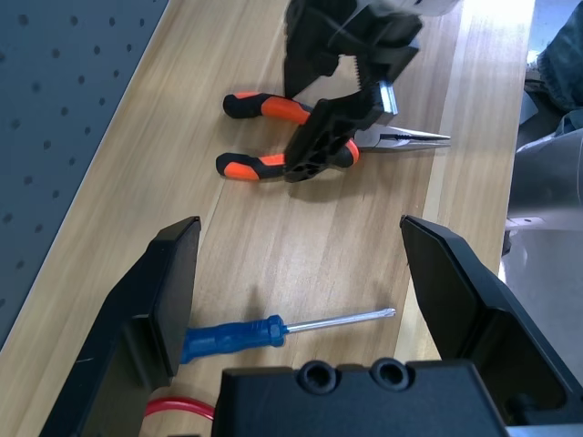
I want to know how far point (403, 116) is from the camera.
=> Approximately 28.6 centimetres.
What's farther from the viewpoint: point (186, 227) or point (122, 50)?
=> Point (122, 50).
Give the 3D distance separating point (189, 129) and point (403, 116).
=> Roughly 17.0 centimetres in a straight line.
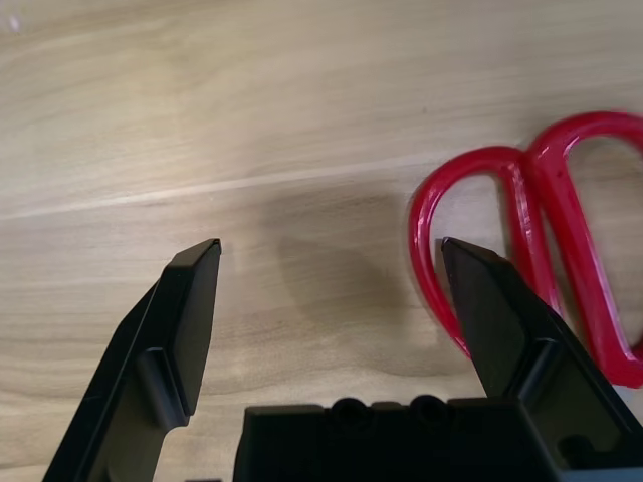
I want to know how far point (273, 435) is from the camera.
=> Approximately 6.1 centimetres.
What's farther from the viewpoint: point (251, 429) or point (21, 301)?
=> Point (21, 301).
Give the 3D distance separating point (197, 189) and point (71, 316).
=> Roughly 8.5 centimetres in a straight line.
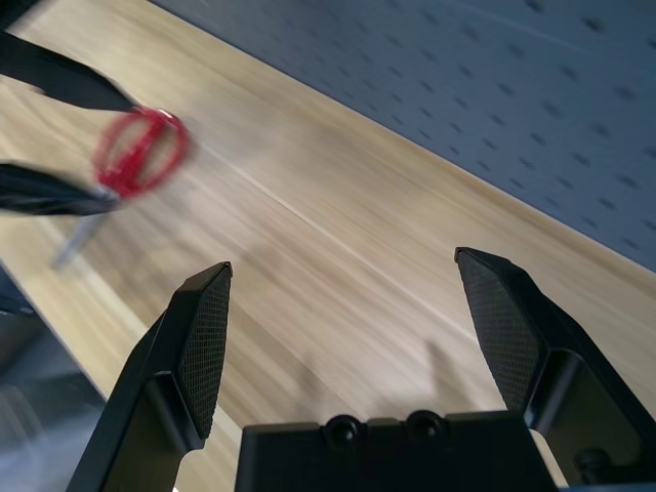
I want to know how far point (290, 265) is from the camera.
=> Approximately 32.2 centimetres.
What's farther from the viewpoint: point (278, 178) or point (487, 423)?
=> Point (278, 178).
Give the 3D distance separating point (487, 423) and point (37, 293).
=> Roughly 41.0 centimetres in a straight line.
